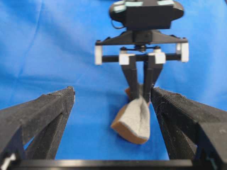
Is it the case that the point at (x=52, y=145) lies farther from the camera than the sponge located at (x=135, y=118)? No.
How far from the camera would you say the point at (x=196, y=121) is? Reply in plain English. The point at (x=196, y=121) is at a depth of 0.09 metres.
Give the depth of the point at (x=168, y=42) relative to the camera. Reply in plain English. The camera is separated from the point at (x=168, y=42) by 0.32 metres.
